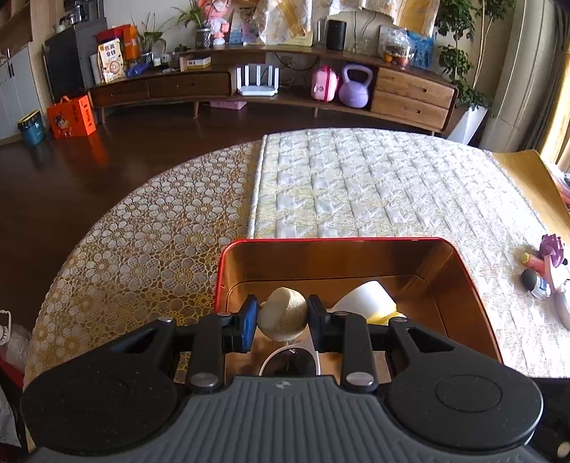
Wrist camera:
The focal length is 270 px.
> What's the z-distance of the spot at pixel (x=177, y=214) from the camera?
Approx. 28.6 centimeters.
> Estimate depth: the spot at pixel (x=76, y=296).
Approx. 20.3 centimeters.
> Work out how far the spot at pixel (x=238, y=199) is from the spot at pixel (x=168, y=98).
Approx. 157.8 centimeters.
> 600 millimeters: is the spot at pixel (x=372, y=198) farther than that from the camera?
Nope.
